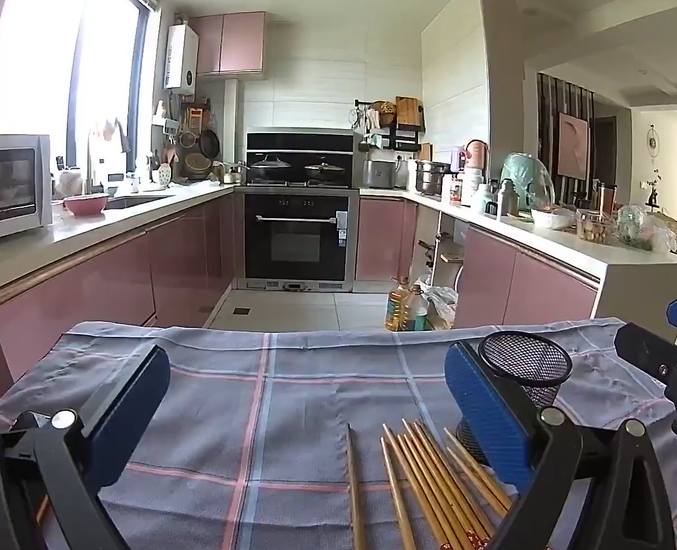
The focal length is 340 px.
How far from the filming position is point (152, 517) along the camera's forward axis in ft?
0.558

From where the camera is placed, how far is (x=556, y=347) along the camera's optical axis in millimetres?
266

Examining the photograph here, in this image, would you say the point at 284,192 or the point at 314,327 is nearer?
the point at 314,327

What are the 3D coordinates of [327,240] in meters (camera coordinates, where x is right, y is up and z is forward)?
(-0.083, 0.252, 2.517)

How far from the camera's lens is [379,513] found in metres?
0.209

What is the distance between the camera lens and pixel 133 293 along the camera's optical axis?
0.937m

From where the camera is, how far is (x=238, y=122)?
2.660 m

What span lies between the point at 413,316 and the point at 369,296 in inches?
28.43

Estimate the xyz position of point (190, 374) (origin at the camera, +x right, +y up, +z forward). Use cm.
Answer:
(-16.4, -11.6, 35.0)

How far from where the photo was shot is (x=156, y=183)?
2065 millimetres

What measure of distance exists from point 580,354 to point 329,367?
1.234 ft

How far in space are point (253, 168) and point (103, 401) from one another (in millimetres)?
2651

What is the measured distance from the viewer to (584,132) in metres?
2.908

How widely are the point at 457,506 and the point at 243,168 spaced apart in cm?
281.9

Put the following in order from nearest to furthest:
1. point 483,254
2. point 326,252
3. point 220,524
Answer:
point 220,524 < point 483,254 < point 326,252

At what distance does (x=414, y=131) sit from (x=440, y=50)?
786mm

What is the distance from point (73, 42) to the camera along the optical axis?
104.4cm

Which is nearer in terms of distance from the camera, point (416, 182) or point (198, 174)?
point (416, 182)

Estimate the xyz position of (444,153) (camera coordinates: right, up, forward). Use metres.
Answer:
(0.821, 0.905, 2.419)

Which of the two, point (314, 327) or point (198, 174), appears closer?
point (314, 327)

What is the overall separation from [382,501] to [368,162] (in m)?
2.547

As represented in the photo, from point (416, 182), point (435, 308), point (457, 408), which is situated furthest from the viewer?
point (416, 182)

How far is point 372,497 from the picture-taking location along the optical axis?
224 millimetres
